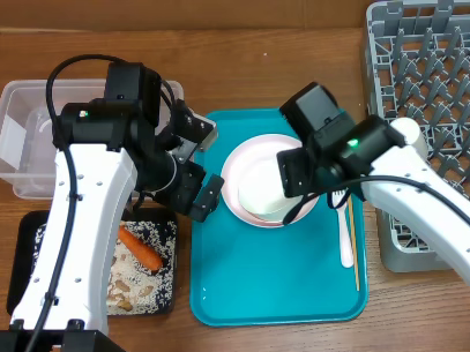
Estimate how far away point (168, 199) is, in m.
0.676
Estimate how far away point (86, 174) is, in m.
0.477
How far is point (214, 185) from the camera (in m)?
0.700
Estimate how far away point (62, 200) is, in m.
0.466
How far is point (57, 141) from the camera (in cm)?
49.5
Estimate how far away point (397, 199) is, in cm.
52.2
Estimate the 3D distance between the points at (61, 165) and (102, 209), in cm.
6.1
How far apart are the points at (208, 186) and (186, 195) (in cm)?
3.8
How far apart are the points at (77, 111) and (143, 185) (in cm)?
13.7
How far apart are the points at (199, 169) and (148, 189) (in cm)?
7.0
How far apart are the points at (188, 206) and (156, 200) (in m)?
0.042
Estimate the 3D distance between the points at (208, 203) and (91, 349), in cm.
31.4
